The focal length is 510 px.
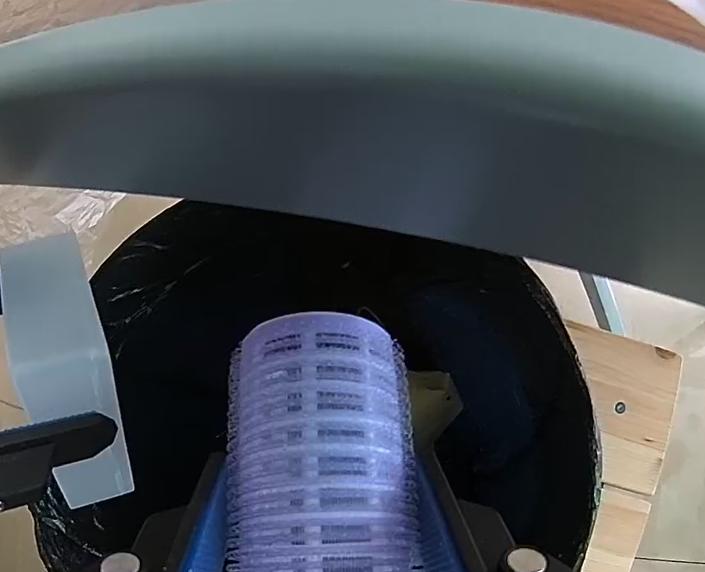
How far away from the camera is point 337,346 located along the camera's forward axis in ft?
0.35

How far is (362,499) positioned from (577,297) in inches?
31.99

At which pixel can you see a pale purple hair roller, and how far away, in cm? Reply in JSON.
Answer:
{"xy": [320, 477], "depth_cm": 9.0}

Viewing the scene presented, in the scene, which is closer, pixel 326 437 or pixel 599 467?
pixel 326 437

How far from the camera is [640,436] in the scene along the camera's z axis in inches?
14.05

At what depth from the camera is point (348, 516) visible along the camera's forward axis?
0.09m

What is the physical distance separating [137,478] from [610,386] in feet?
1.17

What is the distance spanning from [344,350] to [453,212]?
0.05m

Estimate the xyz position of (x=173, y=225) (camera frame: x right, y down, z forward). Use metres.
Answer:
(-0.080, -0.029, 0.220)

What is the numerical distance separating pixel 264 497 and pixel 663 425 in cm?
38.9

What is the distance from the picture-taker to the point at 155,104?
6.1cm

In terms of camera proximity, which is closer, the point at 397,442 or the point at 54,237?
the point at 397,442

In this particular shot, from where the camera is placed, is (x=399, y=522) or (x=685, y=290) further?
(x=399, y=522)

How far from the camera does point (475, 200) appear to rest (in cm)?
6.3

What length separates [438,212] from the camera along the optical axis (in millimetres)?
68

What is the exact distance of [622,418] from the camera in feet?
1.20

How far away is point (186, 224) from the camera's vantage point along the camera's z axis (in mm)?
222

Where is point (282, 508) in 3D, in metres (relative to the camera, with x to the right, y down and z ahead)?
(-0.013, 0.041, 0.088)
